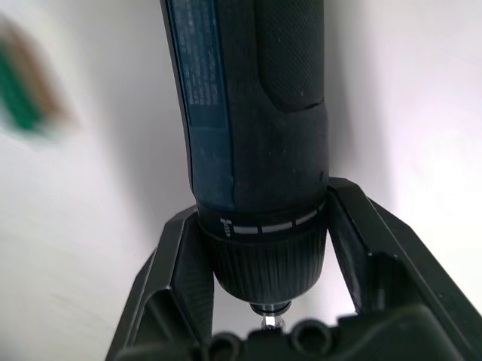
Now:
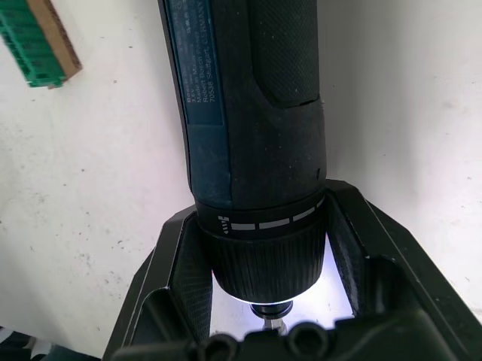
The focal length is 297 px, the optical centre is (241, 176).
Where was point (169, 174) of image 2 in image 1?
[143, 215]
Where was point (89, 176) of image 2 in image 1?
[53, 213]
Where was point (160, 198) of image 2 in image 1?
[133, 237]
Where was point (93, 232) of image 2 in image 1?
[58, 267]
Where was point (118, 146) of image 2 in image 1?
[87, 185]
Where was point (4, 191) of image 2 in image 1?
out of view
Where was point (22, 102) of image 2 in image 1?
out of view
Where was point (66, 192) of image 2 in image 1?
[26, 228]
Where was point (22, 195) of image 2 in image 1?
out of view
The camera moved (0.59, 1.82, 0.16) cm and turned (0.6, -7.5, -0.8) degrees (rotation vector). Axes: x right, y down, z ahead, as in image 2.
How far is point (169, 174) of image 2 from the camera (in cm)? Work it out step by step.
Match in image 1: (143, 215)
Lens distortion: small
Corrected for the turn = (143, 215) rotated by (-0.6, 7.5, 0.8) degrees = (184, 216)
Parallax in y = 216 − 174 = 42 px
Pixels from centre = 216 − 176 = 40 px
Depth = (focal length × move down − pixels from centre × move ahead) / parallax = (297 × 1.82 − 40 × 0.16) / 42 = (540.54 − 6.4) / 42 = 534.14 / 42 = 12.7 cm
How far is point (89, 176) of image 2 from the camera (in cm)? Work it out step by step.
Match in image 1: (53, 213)
Lens distortion: small
Corrected for the turn = (53, 213) rotated by (-0.6, 7.5, 0.8) degrees = (103, 211)
Parallax in y = 211 − 176 = 35 px
Pixels from centre = 211 − 176 = 35 px
Depth = (focal length × move down − pixels from centre × move ahead) / parallax = (297 × 1.82 − 35 × 0.16) / 35 = (540.54 − 5.6) / 35 = 534.94 / 35 = 15.3 cm
